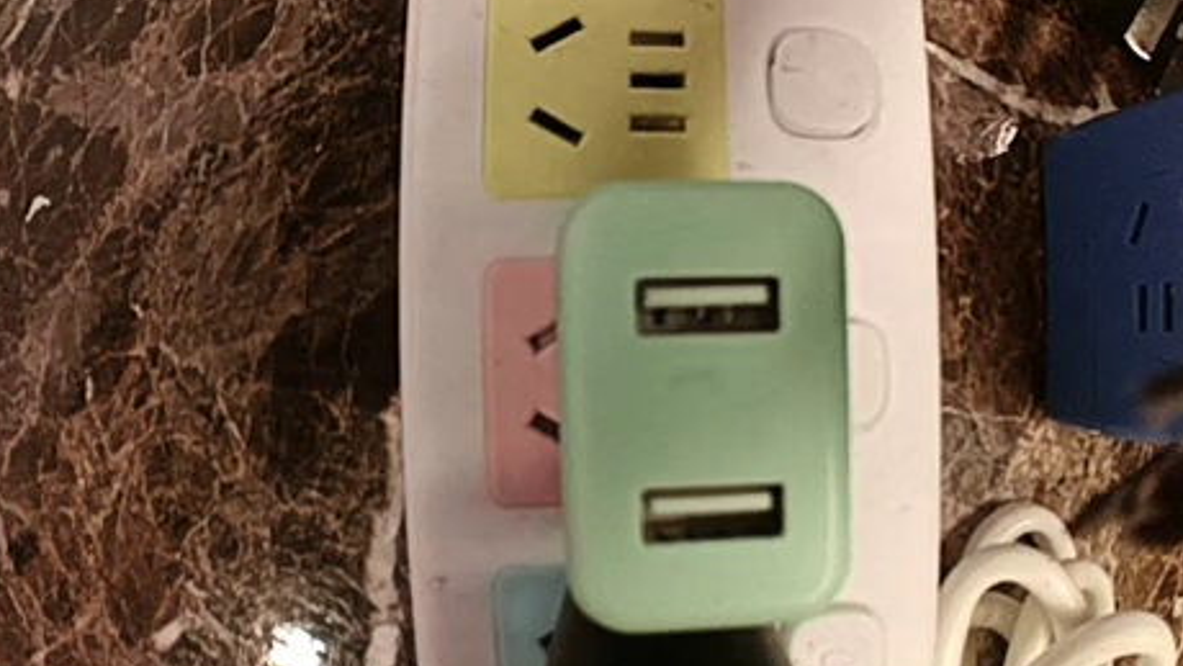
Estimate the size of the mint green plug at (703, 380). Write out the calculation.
Physical size ≈ 3.8 cm
Edge pixels: (699, 185), (709, 627)
Size in the image = √((709 − 699)² + (627 − 185)²) = 442 px
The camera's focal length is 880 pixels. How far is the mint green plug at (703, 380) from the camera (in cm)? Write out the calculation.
Depth = focal length × physical size ÷ size in the image = 880 × 3.8 ÷ 442 = 7.6 cm
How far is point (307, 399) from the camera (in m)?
0.140
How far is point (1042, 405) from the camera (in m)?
0.164
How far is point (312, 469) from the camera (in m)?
0.140
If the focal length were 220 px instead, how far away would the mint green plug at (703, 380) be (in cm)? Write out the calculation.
Depth = focal length × physical size ÷ size in the image = 220 × 3.8 ÷ 442 = 1.9 cm
